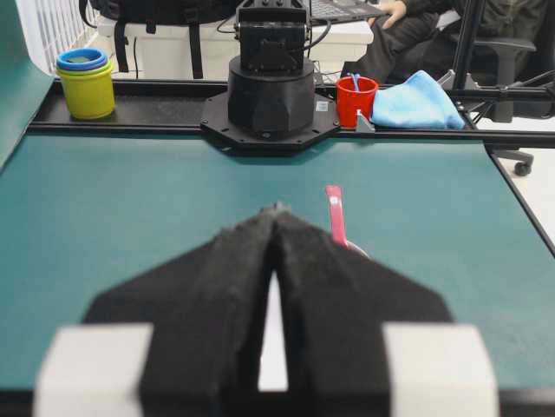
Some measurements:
Give the 3D distance separating the spot at (162, 213) and the spot at (400, 292). Reply in plain English. Answer: The distance is about 58.4 centimetres.
depth from camera for the spot at (510, 328)
Reply in plain English. Answer: That's 51.9 centimetres.
Estimate the distance between the camera and the spot at (257, 75). Reply in plain English. Answer: It's roughly 73.0 centimetres from the lens.
